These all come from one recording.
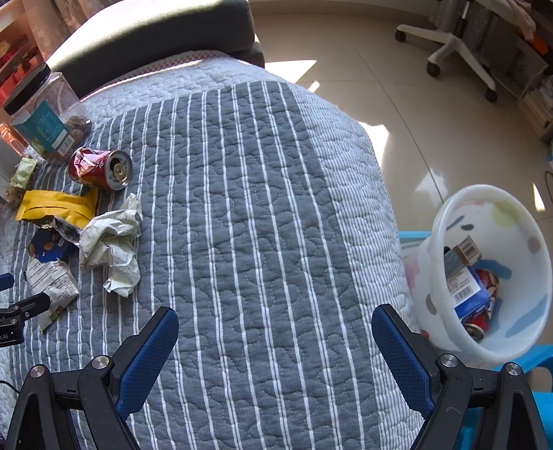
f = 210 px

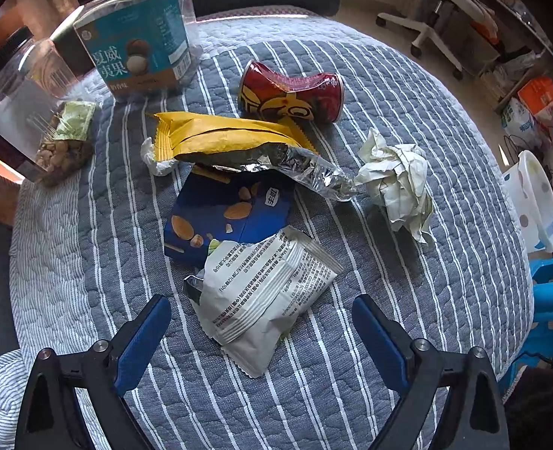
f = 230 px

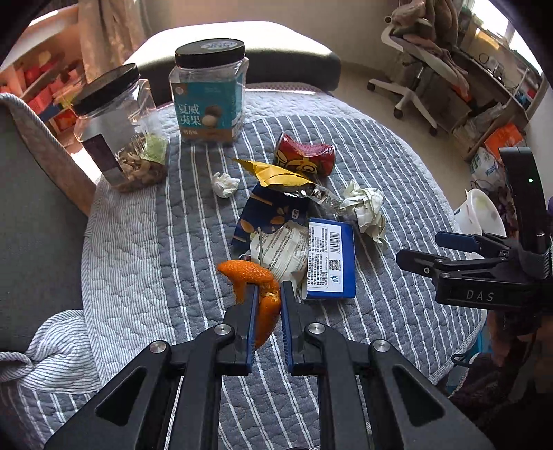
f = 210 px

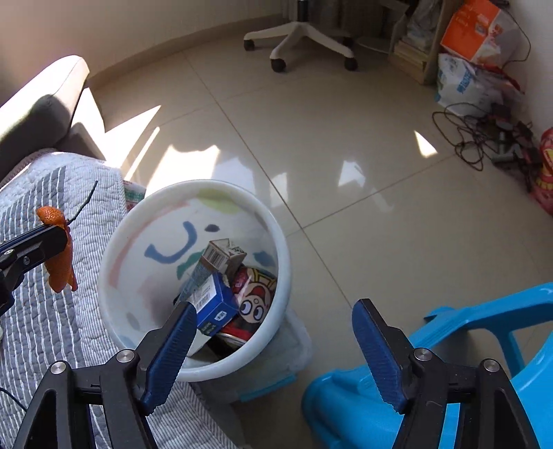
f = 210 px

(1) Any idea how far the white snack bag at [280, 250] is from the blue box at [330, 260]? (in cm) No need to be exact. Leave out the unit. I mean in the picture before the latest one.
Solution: 6
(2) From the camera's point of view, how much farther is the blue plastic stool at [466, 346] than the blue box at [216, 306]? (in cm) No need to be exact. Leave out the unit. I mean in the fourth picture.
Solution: 16
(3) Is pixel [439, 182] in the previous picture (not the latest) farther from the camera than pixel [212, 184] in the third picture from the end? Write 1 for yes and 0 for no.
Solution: 1
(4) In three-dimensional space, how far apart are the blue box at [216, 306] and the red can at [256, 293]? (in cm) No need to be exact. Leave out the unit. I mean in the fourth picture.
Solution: 5
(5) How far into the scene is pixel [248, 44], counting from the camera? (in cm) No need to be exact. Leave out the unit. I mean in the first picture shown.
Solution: 38
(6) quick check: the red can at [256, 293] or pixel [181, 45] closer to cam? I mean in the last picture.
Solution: red can at [256, 293]
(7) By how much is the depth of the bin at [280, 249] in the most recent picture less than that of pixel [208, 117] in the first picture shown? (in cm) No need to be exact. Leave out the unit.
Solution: 8
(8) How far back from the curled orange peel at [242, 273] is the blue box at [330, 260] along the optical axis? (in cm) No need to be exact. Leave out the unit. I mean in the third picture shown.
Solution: 11
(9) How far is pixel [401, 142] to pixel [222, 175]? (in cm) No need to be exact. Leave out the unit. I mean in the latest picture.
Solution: 58
